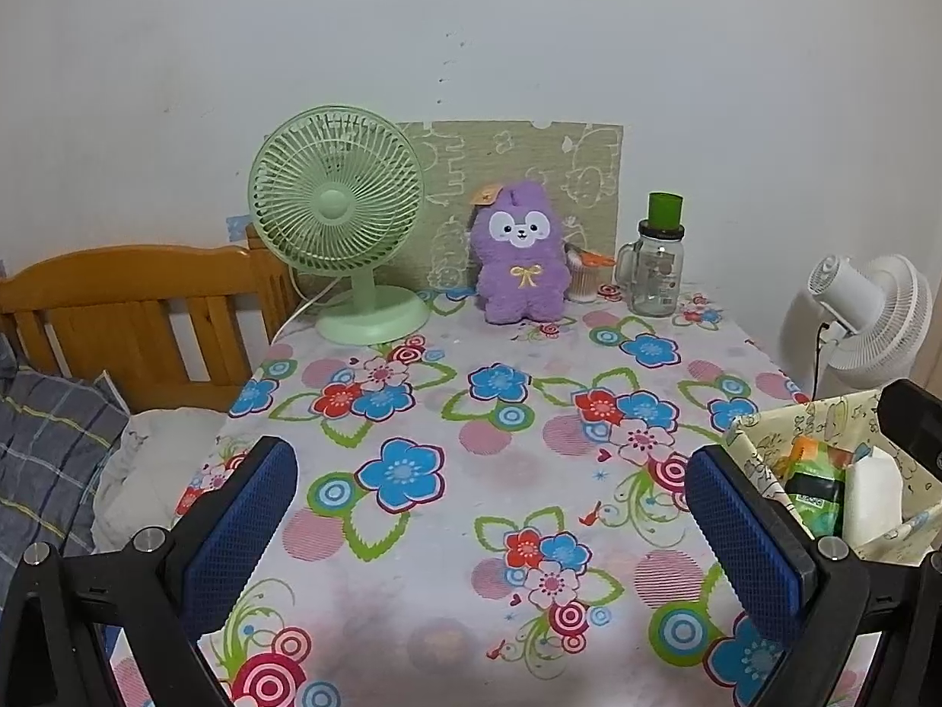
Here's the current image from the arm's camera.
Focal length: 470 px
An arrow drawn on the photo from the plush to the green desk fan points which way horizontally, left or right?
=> Left.
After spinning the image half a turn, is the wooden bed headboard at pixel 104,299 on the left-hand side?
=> No.
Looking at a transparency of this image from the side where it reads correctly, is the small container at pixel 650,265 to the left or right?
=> Right.
